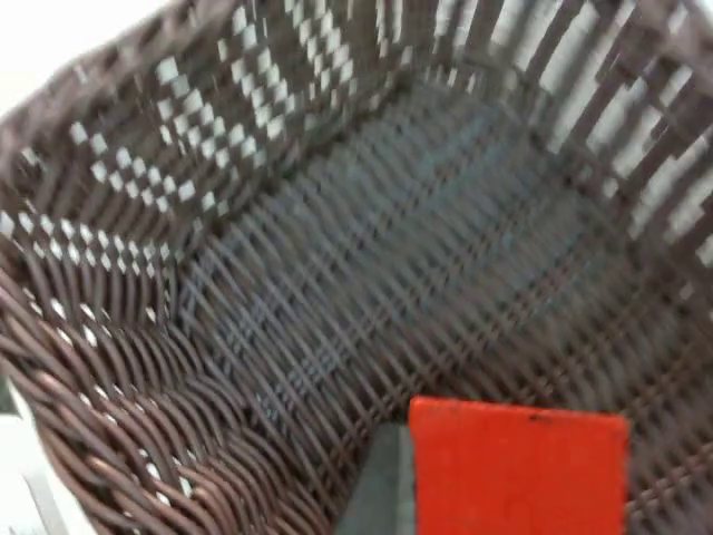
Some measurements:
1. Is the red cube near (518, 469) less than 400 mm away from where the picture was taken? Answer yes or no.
yes
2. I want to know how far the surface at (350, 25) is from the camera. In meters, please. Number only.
0.204
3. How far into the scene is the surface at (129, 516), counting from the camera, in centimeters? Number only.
15.7
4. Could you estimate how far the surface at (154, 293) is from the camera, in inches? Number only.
8.4
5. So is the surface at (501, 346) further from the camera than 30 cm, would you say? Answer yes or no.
no
